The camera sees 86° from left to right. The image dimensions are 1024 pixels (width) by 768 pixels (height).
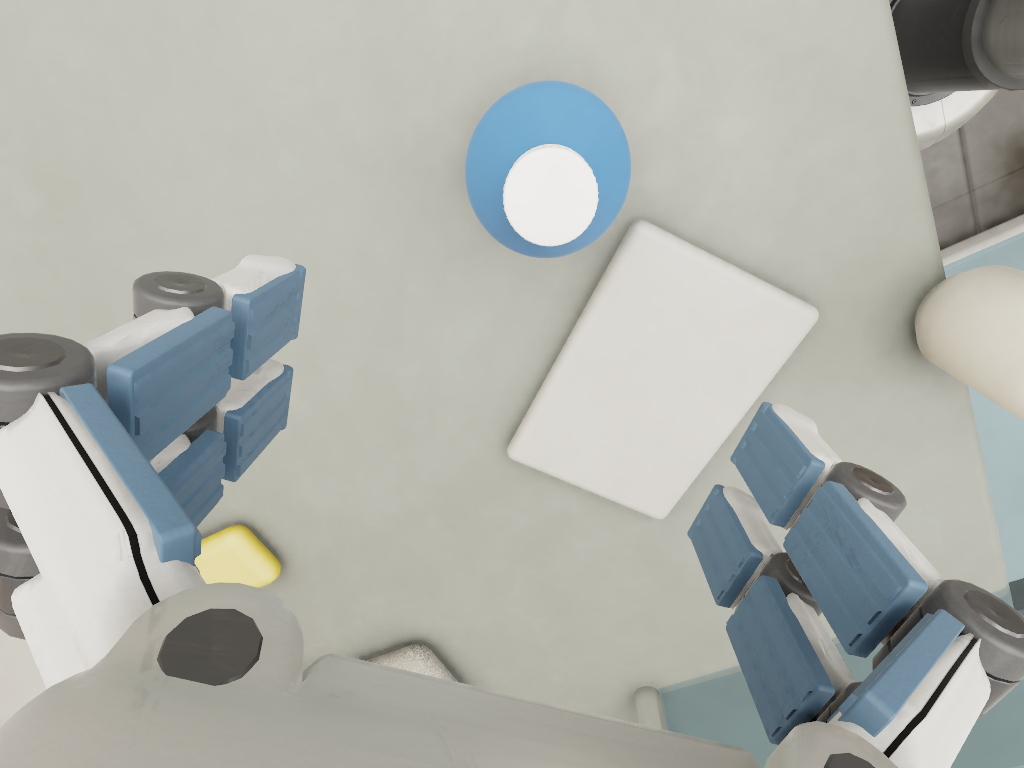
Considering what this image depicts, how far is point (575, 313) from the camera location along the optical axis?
53.5cm

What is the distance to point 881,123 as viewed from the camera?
451mm

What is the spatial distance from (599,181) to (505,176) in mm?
50

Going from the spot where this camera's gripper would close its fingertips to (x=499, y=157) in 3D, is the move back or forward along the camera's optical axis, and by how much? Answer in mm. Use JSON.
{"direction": "forward", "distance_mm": 140}

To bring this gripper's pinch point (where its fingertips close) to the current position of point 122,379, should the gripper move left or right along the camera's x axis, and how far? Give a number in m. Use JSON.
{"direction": "left", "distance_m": 0.057}

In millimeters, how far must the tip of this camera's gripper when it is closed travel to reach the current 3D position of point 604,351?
392

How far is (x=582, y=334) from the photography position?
52.2 cm

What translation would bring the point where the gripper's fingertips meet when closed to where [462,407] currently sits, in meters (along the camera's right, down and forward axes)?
(-0.055, 0.017, 0.439)

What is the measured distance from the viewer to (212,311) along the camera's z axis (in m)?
0.10

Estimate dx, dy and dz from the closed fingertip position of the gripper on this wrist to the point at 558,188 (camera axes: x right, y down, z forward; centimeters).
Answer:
(1.9, -9.3, 8.9)

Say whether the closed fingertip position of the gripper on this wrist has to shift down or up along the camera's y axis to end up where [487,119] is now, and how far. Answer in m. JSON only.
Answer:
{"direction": "up", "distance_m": 0.155}

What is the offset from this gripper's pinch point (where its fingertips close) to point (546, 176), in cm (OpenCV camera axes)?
(1.4, -9.7, 8.7)

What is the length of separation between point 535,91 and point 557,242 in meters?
0.10

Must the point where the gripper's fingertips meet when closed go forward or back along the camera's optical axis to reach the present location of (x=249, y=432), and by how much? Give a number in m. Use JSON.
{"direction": "back", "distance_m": 0.021}

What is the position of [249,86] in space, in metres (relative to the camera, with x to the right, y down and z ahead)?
(-0.220, -0.249, 0.459)

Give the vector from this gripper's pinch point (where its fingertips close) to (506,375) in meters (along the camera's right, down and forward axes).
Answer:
(-0.007, -0.017, 0.420)

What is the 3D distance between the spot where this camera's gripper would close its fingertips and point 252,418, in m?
0.07

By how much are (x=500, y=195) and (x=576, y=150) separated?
0.05 m

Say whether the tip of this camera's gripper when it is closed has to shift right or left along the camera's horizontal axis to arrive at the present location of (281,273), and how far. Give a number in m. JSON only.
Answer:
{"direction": "left", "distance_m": 0.053}

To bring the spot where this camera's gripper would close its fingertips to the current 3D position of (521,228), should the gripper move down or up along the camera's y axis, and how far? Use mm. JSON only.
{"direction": "up", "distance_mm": 78}
